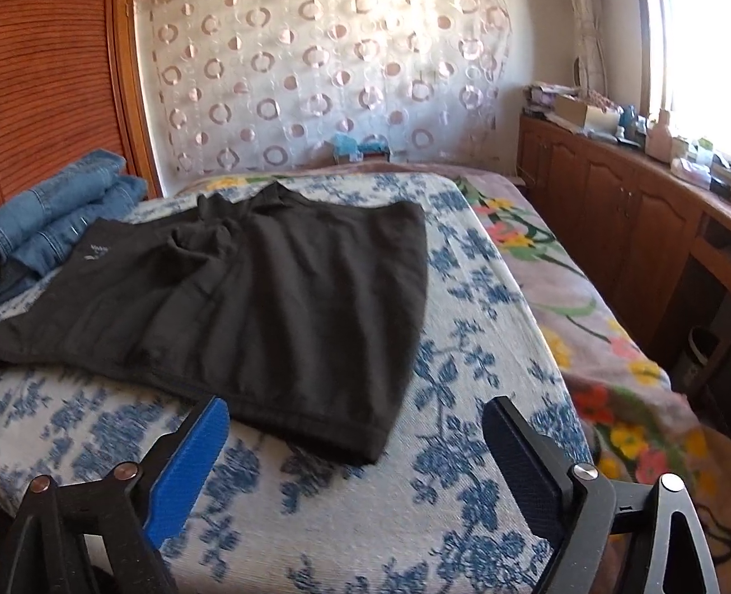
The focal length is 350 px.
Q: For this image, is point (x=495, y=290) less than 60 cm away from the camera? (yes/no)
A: Yes.
